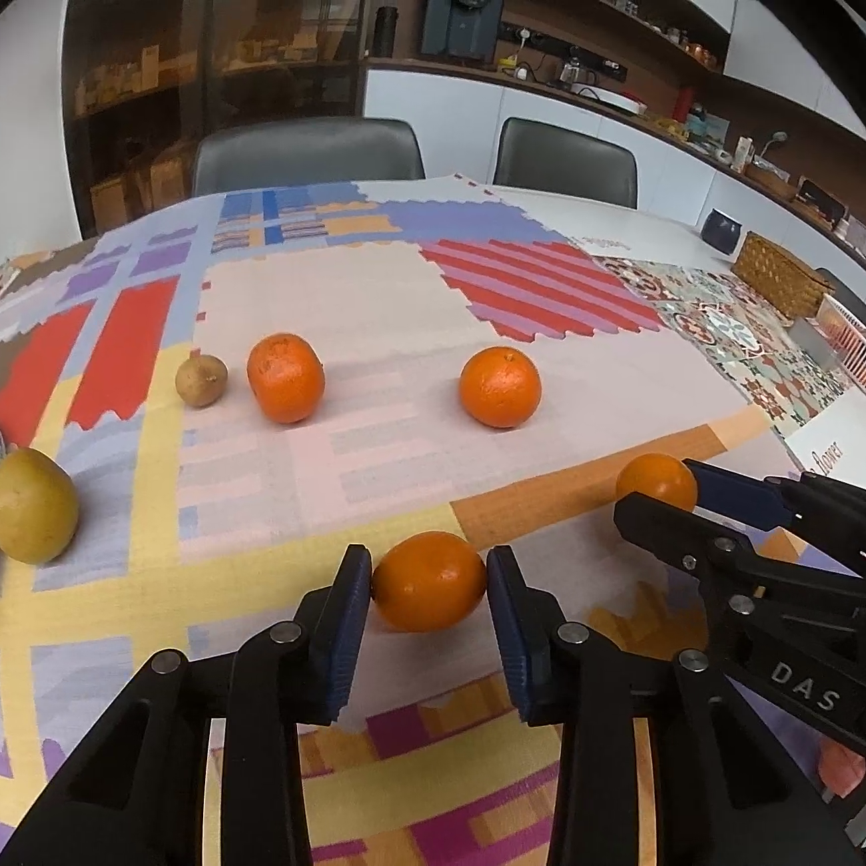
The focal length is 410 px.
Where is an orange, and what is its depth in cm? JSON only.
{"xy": [427, 581], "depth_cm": 11.1}
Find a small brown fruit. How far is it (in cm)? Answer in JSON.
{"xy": [201, 377], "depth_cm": 17.4}
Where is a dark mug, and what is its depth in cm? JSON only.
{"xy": [719, 232], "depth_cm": 62.0}
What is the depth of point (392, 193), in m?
0.467
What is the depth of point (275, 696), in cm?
5.9
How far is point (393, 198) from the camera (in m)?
0.448
